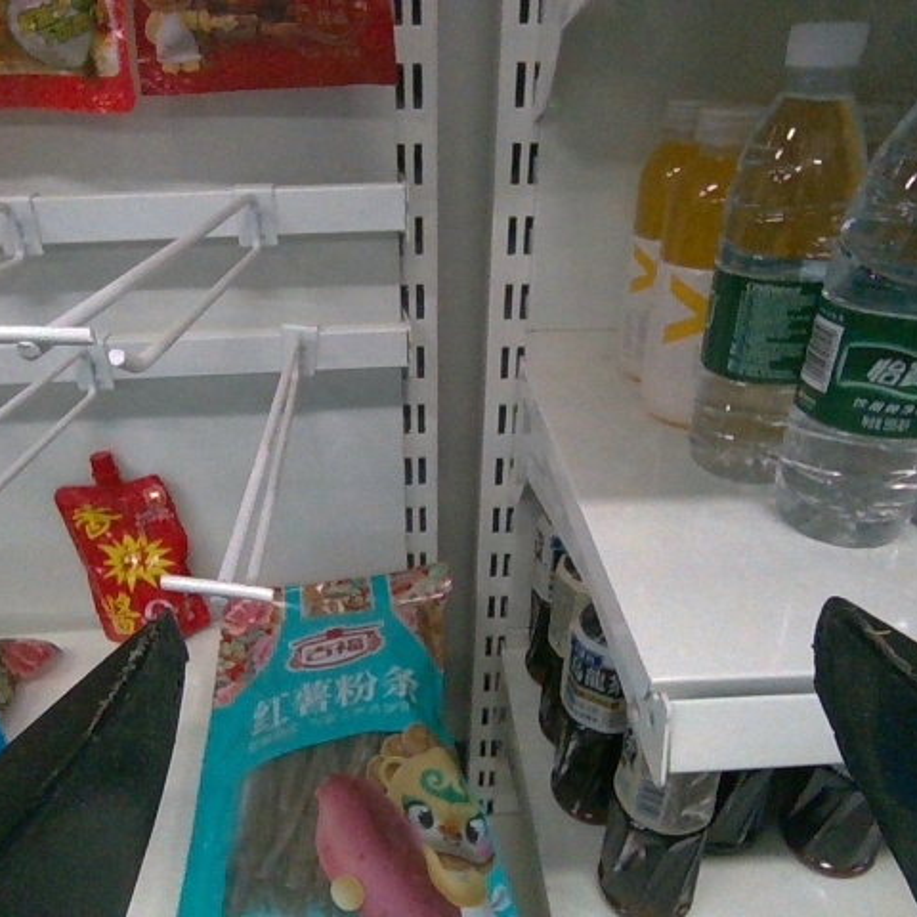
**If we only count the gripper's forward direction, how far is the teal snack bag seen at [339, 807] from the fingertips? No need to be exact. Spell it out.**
twenty-three centimetres

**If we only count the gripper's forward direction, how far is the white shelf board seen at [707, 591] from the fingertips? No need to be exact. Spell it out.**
twenty centimetres

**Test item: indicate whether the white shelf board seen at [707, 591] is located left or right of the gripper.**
right

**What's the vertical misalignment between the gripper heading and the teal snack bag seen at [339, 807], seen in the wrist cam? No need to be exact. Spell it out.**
down thirty-four centimetres

